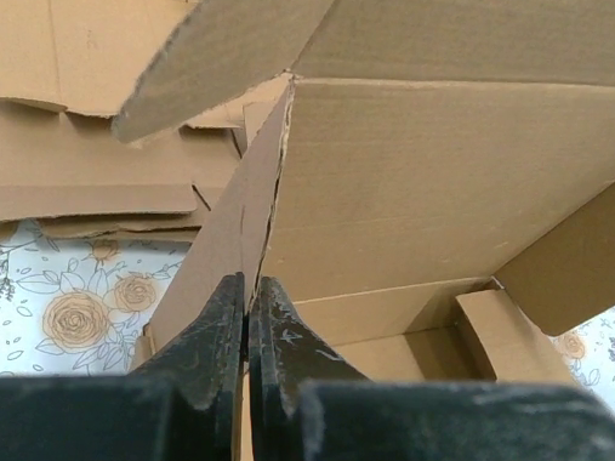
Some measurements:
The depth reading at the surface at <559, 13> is fourteen centimetres.
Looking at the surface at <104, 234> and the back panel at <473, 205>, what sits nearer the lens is the back panel at <473, 205>.
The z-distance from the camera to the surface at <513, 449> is three centimetres.
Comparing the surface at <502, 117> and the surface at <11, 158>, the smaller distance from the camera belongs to the surface at <502, 117>.
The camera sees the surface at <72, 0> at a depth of forty-seven centimetres.
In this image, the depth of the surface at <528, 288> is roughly thirty-six centimetres.
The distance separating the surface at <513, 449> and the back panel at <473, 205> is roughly twenty-three centimetres.
